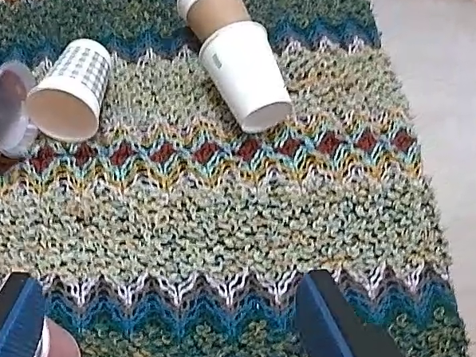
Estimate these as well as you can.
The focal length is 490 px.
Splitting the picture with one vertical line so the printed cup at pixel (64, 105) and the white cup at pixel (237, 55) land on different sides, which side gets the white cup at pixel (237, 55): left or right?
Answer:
Right.
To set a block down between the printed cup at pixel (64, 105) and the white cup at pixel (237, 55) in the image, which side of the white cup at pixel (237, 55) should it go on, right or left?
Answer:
Left.
